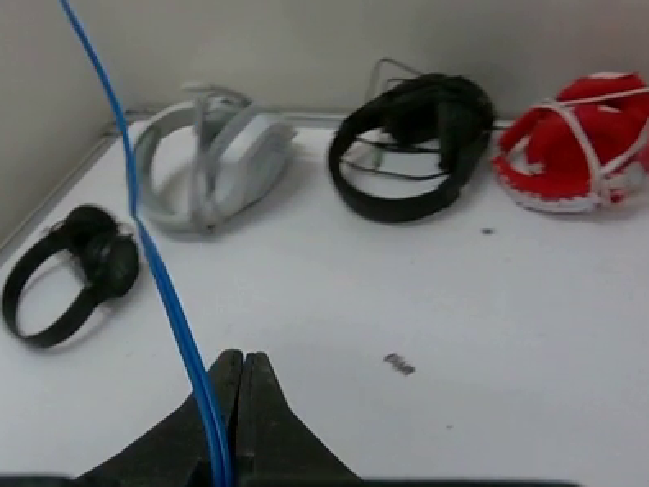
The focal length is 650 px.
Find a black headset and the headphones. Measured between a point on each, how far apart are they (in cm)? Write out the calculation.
Black headset: pixel (430, 107), depth ≈ 67.3 cm
Headphones: pixel (241, 133), depth ≈ 67.6 cm
Offset in the image plane ≈ 20.0 cm
Depth offset = 67.6 - 67.3 = 0.3 cm
Total distance = √(offset in the image plane² + depth offset²) = √(20.0² + 0.3²) = 20.0 cm
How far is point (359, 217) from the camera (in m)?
0.68
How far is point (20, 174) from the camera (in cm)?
92.2
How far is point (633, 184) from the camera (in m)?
0.55
